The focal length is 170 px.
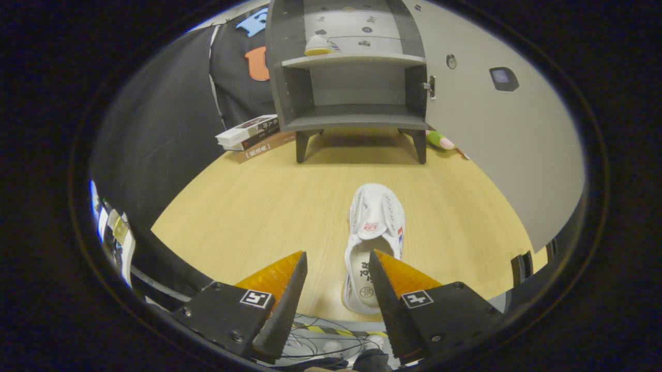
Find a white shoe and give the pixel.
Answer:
[375, 235]

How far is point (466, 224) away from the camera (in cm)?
24.1

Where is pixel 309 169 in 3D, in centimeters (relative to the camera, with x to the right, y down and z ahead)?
(-7.0, -6.9, 43.5)

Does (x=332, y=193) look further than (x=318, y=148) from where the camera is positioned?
No

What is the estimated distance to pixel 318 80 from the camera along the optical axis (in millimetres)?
471

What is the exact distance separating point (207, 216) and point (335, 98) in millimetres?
580

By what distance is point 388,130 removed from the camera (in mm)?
622

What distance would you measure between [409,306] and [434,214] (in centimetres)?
26.1

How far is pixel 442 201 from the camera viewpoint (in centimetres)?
29.9

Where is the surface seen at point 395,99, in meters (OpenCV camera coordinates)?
(0.213, -0.382, 0.490)

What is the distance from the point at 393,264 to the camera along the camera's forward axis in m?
0.11

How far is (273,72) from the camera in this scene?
10.12 inches

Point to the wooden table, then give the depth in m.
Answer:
(247, 206), 0.333 m

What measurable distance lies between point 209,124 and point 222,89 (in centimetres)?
24.2

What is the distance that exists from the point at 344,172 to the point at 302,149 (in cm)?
13.9

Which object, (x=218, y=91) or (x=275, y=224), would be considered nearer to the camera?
(x=275, y=224)

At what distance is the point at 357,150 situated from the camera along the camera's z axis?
0.50 m

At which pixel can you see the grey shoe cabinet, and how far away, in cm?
[357,77], 44.9 cm

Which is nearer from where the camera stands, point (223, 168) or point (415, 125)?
point (415, 125)

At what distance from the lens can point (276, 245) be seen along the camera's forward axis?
0.820 feet
